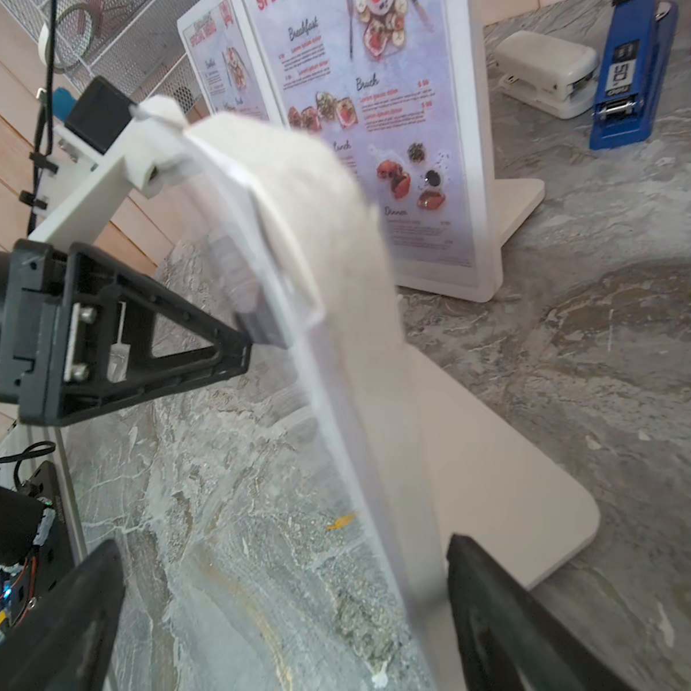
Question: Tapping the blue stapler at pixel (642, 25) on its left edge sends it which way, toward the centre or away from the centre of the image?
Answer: away from the centre

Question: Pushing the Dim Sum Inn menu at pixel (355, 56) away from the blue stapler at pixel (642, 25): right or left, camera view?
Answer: left

